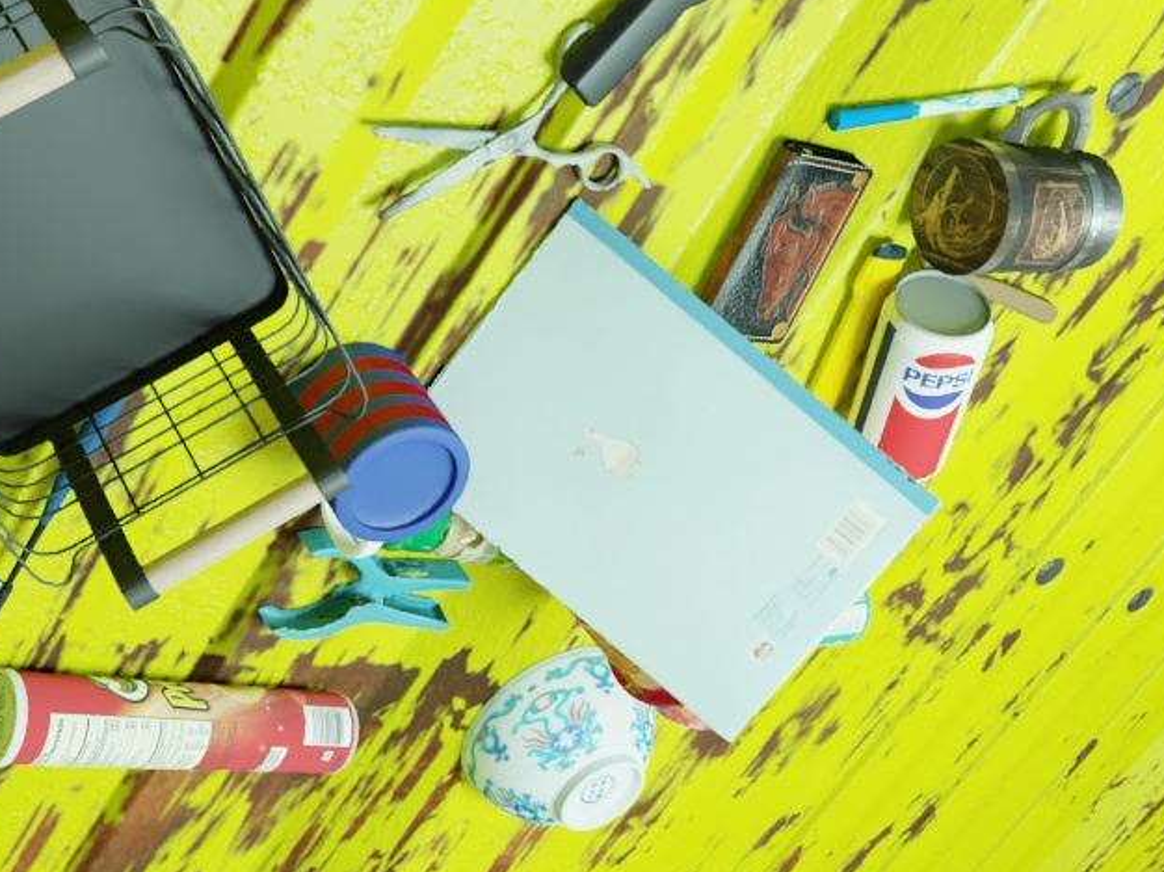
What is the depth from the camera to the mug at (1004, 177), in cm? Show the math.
Edges: (907, 196), (1122, 197)
True span parallel to the image plane ≈ 13.0 cm
Span in pixels = √((1122 − 907)² + (197 − 196)²) = 215 px
Focal length ≈ 1710 px
Depth = focal length × true span ÷ span in pixels = 1710 × 13.0 ÷ 215 = 103.4 cm
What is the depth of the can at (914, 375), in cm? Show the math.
Edges: (960, 275), (897, 465)
True span parallel to the image plane ≈ 12.8 cm
Span in pixels = √((960 − 897)² + (465 − 275)²) = 200 px
Depth = focal length × true span ÷ span in pixels = 1710 × 12.8 ÷ 200 = 109.4 cm
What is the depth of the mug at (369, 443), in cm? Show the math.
Edges: (354, 343), (413, 537)
True span parallel to the image plane ≈ 10.7 cm
Span in pixels = √((413 − 354)² + (537 − 343)²) = 203 px
Depth = focal length × true span ÷ span in pixels = 1710 × 10.7 ÷ 203 = 90.1 cm
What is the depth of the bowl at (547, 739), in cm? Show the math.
Edges: (498, 808), (628, 692)
True span parallel to the image plane ≈ 12.0 cm
Span in pixels = √((628 − 498)² + (808 − 692)²) = 174 px
Depth = focal length × true span ÷ span in pixels = 1710 × 12.0 ÷ 174 = 117.9 cm
